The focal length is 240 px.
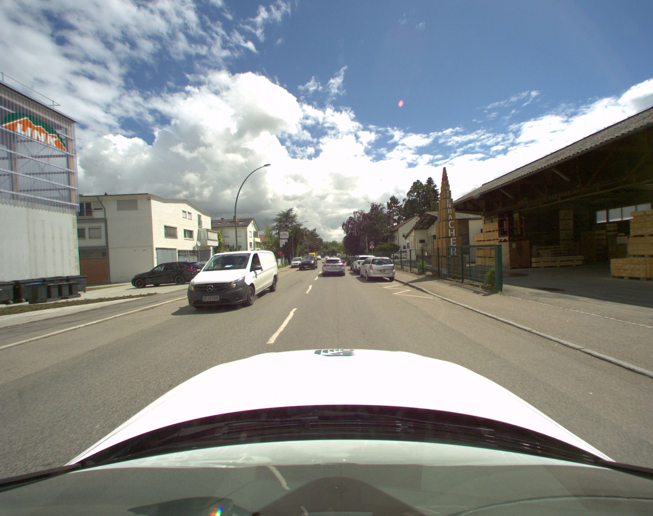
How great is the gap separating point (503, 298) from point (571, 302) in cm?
153

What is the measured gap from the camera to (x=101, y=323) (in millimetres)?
6723

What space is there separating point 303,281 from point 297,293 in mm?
4740

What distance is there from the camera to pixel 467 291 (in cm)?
932

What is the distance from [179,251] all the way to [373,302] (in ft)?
114

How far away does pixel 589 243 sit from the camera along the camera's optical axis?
2067 cm

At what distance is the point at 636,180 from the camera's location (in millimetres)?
11221

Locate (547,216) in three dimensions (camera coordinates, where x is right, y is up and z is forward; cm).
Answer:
(1995, 361, 2254)

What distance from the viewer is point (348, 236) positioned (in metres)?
69.9

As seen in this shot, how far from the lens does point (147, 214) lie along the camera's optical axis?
27554 mm

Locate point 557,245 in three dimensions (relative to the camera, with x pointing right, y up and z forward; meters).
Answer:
(19.30, 0.93, 20.82)

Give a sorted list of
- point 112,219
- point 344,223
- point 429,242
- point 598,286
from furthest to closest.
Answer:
point 344,223, point 429,242, point 112,219, point 598,286

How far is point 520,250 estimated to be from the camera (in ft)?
57.2

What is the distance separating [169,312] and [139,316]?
785 millimetres

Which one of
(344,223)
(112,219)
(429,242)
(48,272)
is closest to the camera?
(48,272)

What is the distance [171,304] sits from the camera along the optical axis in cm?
926

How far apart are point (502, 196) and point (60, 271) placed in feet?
110

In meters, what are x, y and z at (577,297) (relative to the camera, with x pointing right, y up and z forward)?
(7.41, -1.22, 7.33)

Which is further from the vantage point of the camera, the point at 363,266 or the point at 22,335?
the point at 363,266

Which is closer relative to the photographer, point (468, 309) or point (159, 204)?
point (468, 309)

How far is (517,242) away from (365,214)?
1991 inches

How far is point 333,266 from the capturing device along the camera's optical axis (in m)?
18.3
